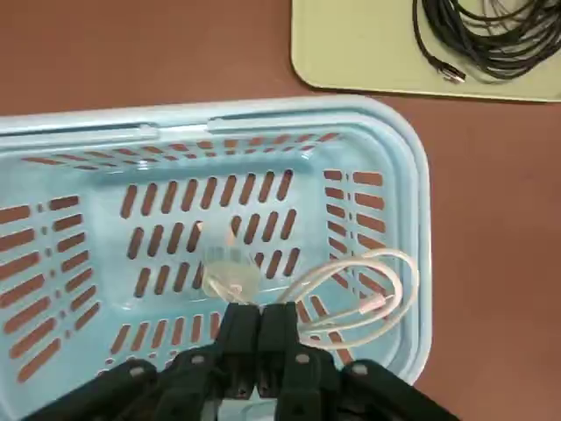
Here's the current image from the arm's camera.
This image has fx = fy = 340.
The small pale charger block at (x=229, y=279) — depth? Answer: 16 inches.
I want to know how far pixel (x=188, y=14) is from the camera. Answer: 14 inches.
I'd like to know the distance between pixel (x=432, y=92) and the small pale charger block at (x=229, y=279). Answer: 13 inches.
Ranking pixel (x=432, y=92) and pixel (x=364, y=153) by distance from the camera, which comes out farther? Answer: Pixel (x=432, y=92).
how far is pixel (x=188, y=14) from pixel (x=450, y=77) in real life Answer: 12 inches.
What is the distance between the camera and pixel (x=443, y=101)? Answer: 16 inches.
